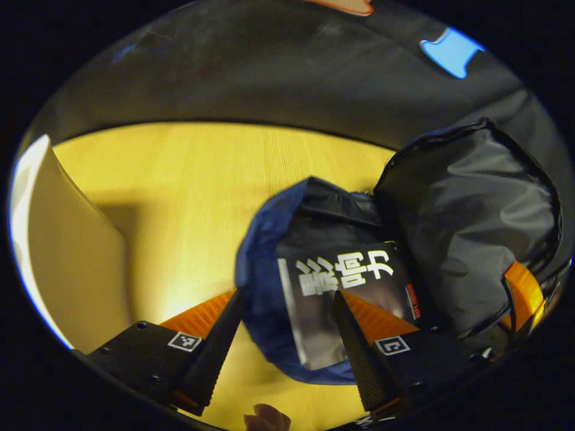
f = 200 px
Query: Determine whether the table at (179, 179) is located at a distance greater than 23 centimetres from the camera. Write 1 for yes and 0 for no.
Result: 0
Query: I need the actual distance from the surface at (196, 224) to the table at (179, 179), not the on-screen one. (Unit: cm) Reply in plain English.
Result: 6 centimetres
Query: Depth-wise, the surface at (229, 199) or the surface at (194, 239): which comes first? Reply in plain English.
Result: That would be the surface at (194, 239).
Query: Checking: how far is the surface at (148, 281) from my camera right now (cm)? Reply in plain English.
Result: 13 centimetres, roughly.
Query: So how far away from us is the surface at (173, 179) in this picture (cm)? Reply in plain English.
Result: 17 centimetres.
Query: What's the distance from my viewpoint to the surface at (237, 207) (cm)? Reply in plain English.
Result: Roughly 18 centimetres.
